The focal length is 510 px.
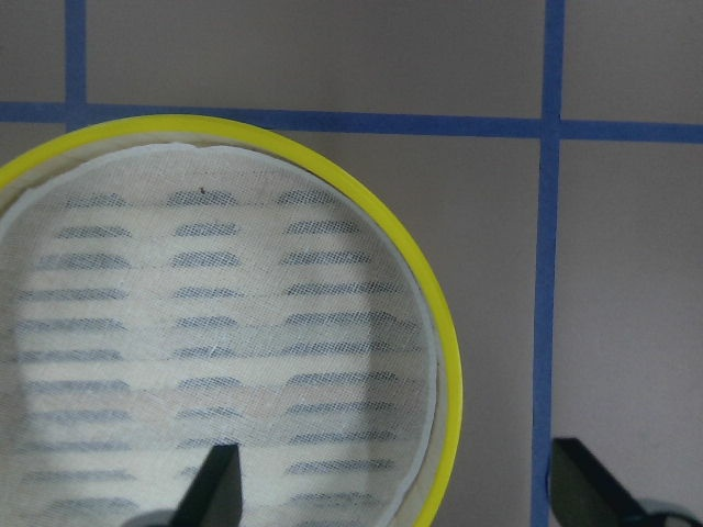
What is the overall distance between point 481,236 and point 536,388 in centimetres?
8.4

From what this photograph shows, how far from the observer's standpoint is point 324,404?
0.244 m

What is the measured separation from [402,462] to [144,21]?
0.810 feet

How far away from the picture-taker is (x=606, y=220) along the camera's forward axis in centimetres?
26.1

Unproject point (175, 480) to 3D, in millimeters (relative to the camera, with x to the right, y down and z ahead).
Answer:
(-87, 104, 240)

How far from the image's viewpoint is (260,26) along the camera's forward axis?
0.813 feet

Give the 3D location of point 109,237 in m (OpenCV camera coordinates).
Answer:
(-0.114, -0.010, 0.231)

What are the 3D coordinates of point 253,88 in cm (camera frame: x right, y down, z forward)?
(-5.2, -8.5, 25.0)

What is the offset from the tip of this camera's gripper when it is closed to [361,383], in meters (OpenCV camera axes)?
(-0.009, -0.001, 0.084)

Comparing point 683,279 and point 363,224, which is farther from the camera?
point 683,279

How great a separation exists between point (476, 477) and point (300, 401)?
0.103 metres

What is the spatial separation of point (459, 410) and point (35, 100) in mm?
247

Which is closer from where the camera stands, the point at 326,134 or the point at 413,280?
the point at 413,280

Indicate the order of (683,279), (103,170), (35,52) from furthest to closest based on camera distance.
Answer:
(683,279), (35,52), (103,170)

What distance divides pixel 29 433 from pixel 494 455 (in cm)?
22.7

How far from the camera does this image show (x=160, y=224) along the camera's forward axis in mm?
233

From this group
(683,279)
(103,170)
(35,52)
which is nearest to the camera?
(103,170)

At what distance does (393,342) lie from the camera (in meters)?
0.242

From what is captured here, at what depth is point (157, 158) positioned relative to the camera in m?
0.224

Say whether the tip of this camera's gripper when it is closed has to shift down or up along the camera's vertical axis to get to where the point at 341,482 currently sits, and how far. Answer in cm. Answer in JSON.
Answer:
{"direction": "down", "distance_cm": 4.8}

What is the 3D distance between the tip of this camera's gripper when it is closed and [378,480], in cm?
9.8

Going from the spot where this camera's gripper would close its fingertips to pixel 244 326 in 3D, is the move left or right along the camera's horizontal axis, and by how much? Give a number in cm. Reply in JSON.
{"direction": "left", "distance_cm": 6.4}

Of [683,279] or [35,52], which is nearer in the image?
[35,52]

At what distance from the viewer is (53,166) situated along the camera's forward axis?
0.209 meters

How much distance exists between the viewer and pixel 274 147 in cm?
21.0

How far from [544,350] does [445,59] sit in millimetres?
157

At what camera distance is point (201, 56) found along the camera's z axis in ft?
0.811
